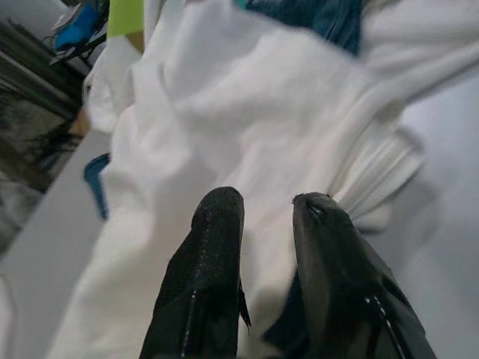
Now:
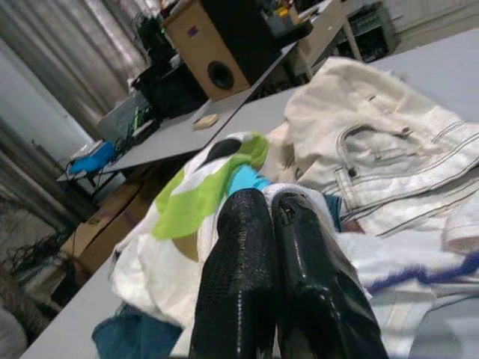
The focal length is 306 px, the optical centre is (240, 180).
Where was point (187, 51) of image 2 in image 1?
out of view
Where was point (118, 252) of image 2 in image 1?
[90, 86]
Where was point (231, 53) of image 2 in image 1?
out of view
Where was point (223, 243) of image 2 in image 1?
on the gripper
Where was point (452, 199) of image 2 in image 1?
out of view
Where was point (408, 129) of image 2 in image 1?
out of view
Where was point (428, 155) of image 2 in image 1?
out of view
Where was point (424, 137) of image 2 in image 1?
out of view
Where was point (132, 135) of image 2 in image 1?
out of view
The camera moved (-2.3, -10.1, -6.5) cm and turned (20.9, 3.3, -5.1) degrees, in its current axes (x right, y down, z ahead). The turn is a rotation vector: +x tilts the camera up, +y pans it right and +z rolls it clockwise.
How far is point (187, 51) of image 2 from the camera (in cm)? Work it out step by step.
Same point in image 1: out of view, so can't triangulate
Estimated depth: about 106.3 cm
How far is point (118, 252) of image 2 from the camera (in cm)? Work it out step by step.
Same point in image 1: (90, 86)
Lens distortion: small
Without the rotation = (90, 86) rotated by (-20.9, -3.3, 5.1) degrees = (80, 186)
Parallax in y = 186 - 252 = -66 px
Pixels from centre = 186 - 180 = 6 px
Depth = (focal length * move down - pixels from centre * move ahead) / parallax = (306 * (-10.1) - 6 * (-6.5)) / (-66) = (-3090.6 - (-39)) / (-66) = -3051.6 / (-66) = 46.2 cm
